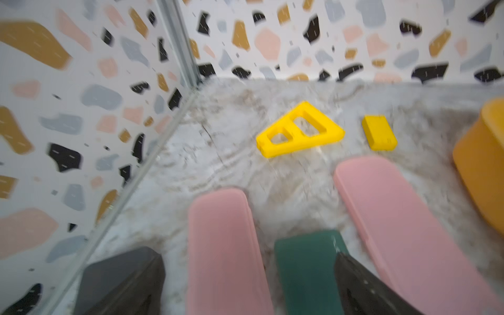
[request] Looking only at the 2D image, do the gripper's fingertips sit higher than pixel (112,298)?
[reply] yes
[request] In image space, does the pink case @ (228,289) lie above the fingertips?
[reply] no
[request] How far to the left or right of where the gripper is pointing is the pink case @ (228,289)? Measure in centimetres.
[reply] left 2.0 cm
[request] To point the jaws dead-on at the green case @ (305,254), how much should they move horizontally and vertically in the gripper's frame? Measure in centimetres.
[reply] right 5.4 cm and down 6.2 cm
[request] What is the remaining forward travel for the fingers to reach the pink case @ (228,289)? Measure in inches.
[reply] about 1.5 in
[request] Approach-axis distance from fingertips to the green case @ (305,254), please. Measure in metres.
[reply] about 0.053 m
